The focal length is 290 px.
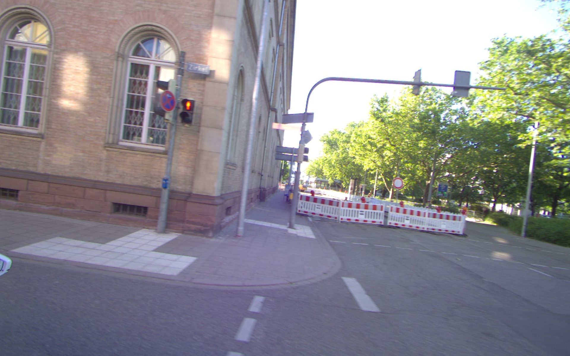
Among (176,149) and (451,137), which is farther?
(451,137)

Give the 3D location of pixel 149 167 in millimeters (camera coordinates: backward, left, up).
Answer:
(-6891, 3228, 429)

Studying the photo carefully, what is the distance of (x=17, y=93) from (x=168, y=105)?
457 cm

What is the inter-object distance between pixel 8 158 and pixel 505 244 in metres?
19.4

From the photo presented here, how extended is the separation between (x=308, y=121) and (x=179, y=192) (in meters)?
5.44

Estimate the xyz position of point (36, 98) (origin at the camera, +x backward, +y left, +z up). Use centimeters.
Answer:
(-729, 623, 209)

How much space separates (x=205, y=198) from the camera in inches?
267

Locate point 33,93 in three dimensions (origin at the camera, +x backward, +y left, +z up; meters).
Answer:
(-7.36, 6.35, 2.24)

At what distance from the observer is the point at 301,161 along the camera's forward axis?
1016 cm

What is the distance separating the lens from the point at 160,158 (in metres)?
6.90

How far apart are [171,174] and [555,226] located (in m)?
22.1

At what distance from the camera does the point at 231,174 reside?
899 cm

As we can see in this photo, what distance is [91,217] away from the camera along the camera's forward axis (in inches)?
266

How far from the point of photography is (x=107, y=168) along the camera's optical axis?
689cm

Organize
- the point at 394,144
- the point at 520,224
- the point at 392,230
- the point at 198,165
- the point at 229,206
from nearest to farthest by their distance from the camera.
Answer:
the point at 198,165 < the point at 229,206 < the point at 392,230 < the point at 520,224 < the point at 394,144

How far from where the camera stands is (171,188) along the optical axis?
6.89m

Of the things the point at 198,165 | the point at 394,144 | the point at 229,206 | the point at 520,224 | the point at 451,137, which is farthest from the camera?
the point at 394,144

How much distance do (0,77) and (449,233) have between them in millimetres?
18438

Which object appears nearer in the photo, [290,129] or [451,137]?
[290,129]

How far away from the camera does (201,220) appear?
6750 mm

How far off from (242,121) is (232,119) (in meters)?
0.75

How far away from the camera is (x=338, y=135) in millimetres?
76738
